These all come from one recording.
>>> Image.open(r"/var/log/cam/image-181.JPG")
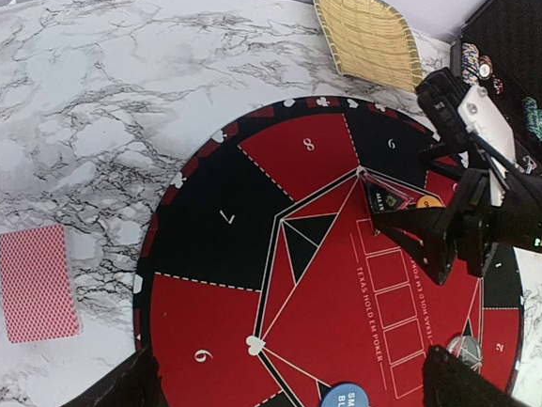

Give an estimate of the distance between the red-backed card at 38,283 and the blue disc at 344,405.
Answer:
27.3 cm.
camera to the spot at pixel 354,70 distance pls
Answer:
35.2 cm.
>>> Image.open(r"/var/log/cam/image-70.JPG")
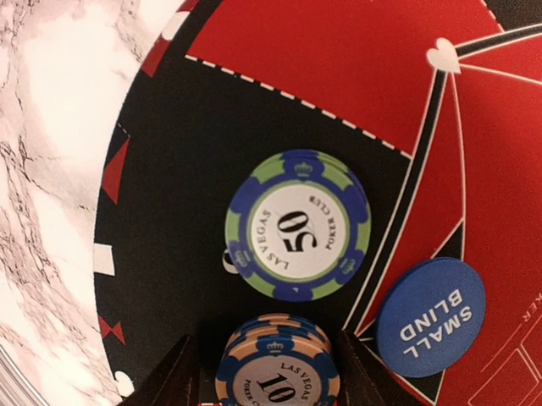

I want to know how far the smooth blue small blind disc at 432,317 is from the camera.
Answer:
8.8 cm.
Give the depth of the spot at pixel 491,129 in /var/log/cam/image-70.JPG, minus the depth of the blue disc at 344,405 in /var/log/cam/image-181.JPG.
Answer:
-14.6 cm.
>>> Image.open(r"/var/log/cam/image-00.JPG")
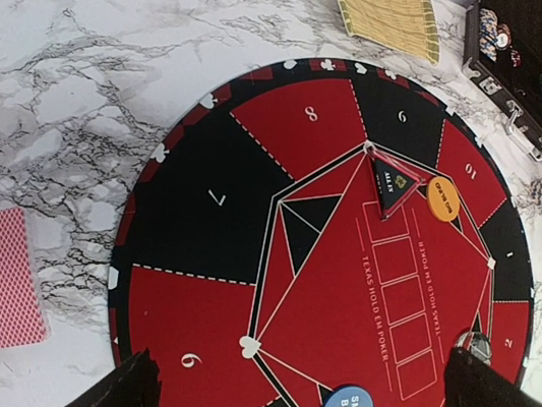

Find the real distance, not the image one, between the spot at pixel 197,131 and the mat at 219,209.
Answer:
6.3 cm.
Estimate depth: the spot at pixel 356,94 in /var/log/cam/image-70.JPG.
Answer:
9.2 cm.
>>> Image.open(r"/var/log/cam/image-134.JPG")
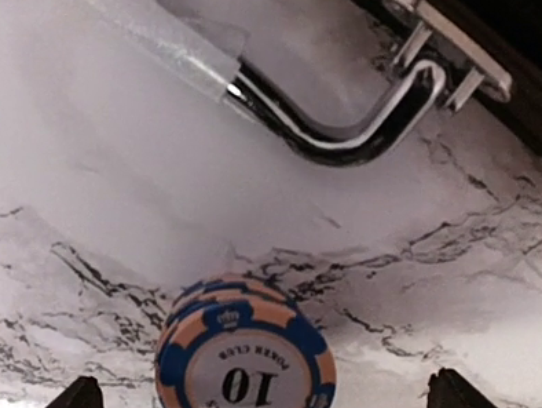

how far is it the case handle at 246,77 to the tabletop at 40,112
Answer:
5.7 cm.
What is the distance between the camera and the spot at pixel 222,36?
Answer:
10.0 cm.
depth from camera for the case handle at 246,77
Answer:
10.5 cm.
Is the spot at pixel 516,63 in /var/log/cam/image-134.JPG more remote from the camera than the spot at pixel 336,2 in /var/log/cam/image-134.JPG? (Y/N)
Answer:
N.
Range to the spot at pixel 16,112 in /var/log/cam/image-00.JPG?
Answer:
21.3 cm.
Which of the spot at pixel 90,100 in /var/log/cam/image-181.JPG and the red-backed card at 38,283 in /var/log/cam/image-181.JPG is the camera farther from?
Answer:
The spot at pixel 90,100 in /var/log/cam/image-181.JPG.
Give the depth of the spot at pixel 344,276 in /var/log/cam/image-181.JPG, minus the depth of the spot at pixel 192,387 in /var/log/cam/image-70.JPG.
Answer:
20.0 cm.
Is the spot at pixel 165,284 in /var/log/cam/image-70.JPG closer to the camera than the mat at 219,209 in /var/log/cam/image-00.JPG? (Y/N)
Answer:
Y.
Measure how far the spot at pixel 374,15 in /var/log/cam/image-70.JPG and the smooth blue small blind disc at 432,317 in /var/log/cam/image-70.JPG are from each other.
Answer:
11.5 cm.
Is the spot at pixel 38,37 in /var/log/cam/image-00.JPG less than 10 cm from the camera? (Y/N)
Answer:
N.
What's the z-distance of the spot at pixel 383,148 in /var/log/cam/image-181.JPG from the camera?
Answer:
35.1 cm.
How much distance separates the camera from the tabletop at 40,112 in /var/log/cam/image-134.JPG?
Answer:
11.4 cm.
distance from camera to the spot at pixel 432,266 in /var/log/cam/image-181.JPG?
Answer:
21.4 cm.
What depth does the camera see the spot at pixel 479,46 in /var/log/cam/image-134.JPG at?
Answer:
8.8 cm.
